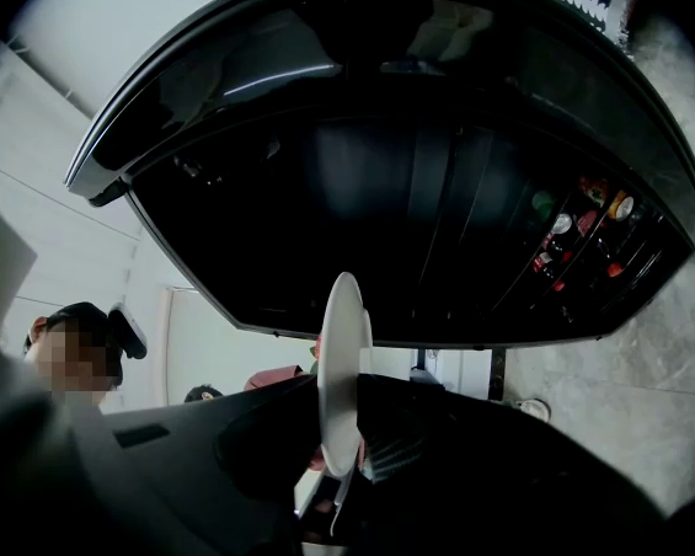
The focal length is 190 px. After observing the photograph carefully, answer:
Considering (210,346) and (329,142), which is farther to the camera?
(210,346)

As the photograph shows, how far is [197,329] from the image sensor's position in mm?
1193

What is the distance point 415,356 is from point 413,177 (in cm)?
93.2

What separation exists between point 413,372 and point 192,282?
1.056 m

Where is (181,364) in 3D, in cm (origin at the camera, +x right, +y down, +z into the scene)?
(-135.9, 70.4, 112.5)

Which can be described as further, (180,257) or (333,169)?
(333,169)

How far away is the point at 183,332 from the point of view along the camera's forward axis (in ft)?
3.933

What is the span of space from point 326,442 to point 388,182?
452mm

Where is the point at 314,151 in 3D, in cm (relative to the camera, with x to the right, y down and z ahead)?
(-7.1, -27.6, 36.1)

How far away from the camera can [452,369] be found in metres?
0.782

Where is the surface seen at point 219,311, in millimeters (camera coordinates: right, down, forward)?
(-241, 63, 306)

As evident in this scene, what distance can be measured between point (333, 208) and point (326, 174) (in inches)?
3.52

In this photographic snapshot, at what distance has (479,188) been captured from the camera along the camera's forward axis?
1.221 feet

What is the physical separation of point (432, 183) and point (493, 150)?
0.161 meters

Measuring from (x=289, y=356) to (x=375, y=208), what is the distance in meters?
1.002

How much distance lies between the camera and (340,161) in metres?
0.377

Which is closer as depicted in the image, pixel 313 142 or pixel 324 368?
pixel 324 368

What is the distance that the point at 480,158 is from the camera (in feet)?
1.051

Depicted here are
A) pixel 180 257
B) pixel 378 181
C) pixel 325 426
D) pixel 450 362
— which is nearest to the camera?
pixel 325 426

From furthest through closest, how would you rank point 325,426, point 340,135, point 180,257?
point 340,135
point 180,257
point 325,426

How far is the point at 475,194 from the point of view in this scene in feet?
1.264

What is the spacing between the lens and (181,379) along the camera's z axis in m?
1.091

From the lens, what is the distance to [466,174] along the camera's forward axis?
1.166 ft
